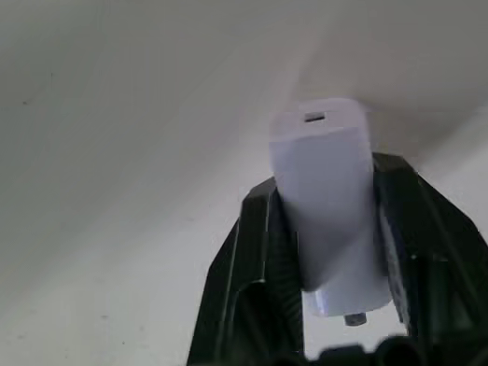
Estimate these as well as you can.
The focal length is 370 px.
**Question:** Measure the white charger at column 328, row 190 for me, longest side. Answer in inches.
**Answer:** 2

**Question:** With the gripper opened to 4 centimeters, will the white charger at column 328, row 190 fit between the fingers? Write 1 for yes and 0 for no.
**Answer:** 1

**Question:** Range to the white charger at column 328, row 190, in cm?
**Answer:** 8

